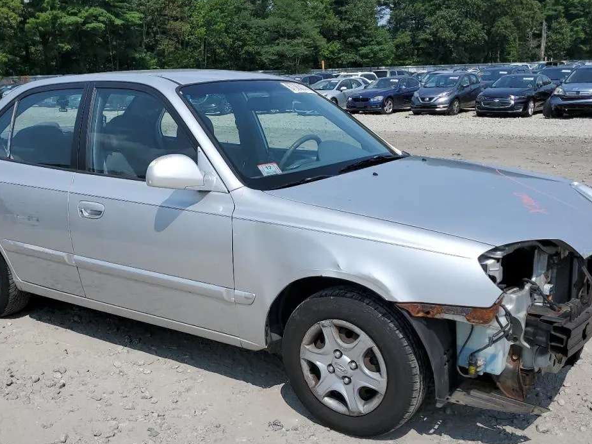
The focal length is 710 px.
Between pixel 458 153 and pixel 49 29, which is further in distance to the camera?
pixel 49 29

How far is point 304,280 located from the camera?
11.7 ft

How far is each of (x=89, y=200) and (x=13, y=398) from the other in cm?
126

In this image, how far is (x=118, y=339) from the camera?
4.94 m

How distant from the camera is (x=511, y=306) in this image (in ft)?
10.3

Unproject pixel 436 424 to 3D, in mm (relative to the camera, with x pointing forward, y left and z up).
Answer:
(3696, -740, -1066)

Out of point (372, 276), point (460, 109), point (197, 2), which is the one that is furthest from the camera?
point (197, 2)

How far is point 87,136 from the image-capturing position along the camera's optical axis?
4.44 m

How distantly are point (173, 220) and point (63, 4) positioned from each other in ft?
232

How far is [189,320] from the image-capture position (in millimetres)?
4018

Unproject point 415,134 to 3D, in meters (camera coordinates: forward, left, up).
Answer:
(19.07, -3.18, 2.34)

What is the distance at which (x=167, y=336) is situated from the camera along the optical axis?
196 inches

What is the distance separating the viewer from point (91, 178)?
433cm

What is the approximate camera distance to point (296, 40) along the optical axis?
231 ft

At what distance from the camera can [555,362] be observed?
3348 millimetres

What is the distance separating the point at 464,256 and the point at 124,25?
72435mm

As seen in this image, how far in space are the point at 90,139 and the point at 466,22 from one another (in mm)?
81566

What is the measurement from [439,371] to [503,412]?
0.68m

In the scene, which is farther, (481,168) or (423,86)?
(423,86)

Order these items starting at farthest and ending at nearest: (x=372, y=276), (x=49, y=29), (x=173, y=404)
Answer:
(x=49, y=29) > (x=173, y=404) > (x=372, y=276)

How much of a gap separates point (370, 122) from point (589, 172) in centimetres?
1299

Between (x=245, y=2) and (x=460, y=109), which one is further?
(x=245, y=2)

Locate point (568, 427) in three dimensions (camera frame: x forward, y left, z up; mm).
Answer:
(3631, -1403, -1056)
